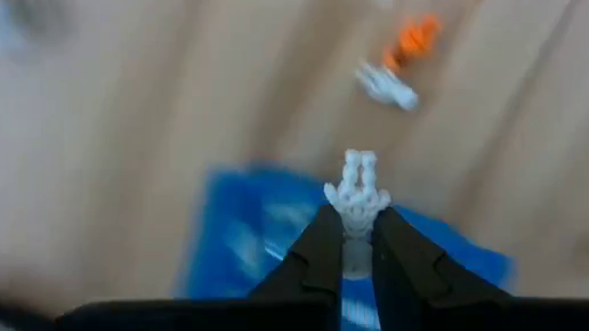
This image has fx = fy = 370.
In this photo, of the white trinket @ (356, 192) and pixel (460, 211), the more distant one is pixel (460, 211).
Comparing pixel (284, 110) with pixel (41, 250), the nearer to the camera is pixel (284, 110).
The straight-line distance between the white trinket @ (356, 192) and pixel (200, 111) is 145 millimetres.
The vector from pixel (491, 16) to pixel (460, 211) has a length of 117 millimetres.
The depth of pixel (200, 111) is 222 millimetres.
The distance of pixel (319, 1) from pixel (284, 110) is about 62 millimetres.
